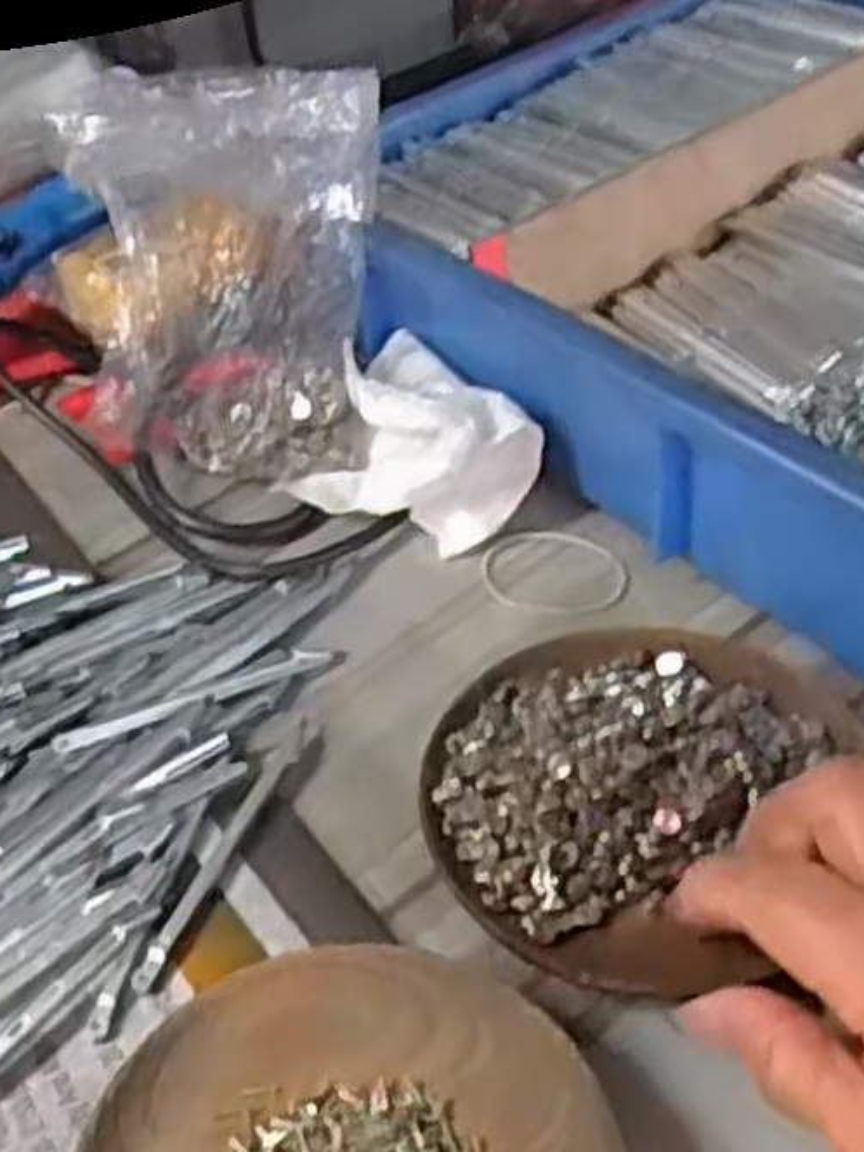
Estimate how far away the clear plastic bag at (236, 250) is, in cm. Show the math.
Endpoints: (226, 68), (226, 477)
Real size ≈ 14.7 cm
Apparent size = 477 - 68 = 409 px
Focal length ≈ 1300 px
Distance from the camera = focal length * real size / apparent size = 1300 * 14.7 / 409 = 46.7 cm
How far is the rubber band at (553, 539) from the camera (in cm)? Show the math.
Endpoints: (480, 577), (631, 577)
Real size ≈ 5.0 cm
Apparent size = 631 - 480 = 151 px
Distance from the camera = focal length * real size / apparent size = 1300 * 5.0 / 151 = 43.0 cm
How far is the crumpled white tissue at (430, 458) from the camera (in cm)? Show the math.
Endpoints: (344, 375), (541, 464)
Real size ≈ 7.5 cm
Apparent size = sqrt((541 - 344)^2 + (464 - 375)^2) = 216 px
Distance from the camera = focal length * real size / apparent size = 1300 * 7.5 / 216 = 45.1 cm
